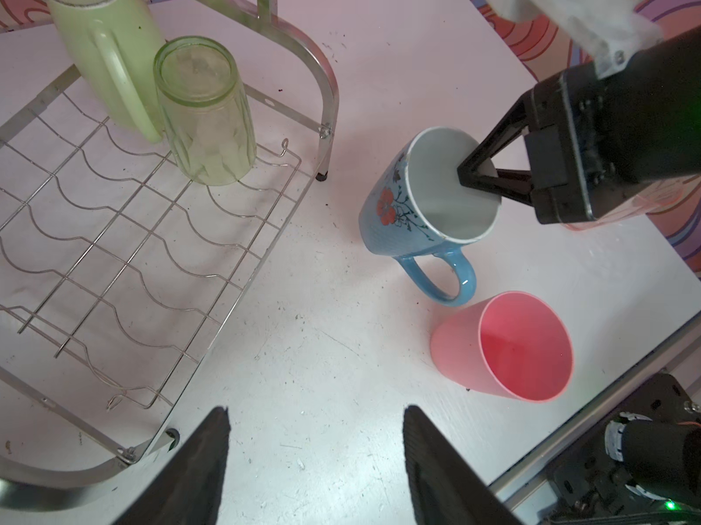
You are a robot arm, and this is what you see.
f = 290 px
To line up the gripper with the blue mug located at (398, 218), which way, left or right, should the blue mug located at (398, 218) be moved in the camera's view?
left

If the image were flipped top to bottom before planning, on which side, left or right, would the pale-green handled mug located at (107, 54) appear?
left

If each half of the frame held a separate inventory, which half's inventory, right or left, would be missing the upright pink tumbler?
left

If the left and right halves of the photo were swapped, would the upright pink tumbler end up in the left half?
yes

If a printer prints this photo starting from its top edge, which of the upright pink tumbler or the pale-green handled mug located at (107, 54) gets printed first?
the pale-green handled mug

To wedge a folded napkin into the gap between the blue mug located at (398, 218) and the pale-green handled mug located at (107, 54), which side of the pale-green handled mug located at (107, 54) should it go against, from the camera's view: right or left?
right

